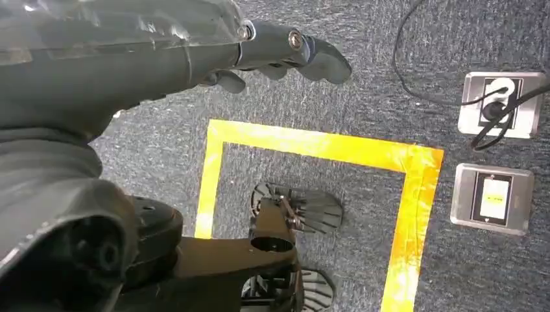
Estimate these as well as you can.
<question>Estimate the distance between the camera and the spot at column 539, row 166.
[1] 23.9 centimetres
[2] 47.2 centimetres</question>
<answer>[2]</answer>
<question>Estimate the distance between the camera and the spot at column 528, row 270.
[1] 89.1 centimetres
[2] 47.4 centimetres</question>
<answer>[2]</answer>
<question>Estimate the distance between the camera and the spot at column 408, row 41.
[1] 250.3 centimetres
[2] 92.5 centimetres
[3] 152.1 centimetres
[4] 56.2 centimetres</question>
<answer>[4]</answer>
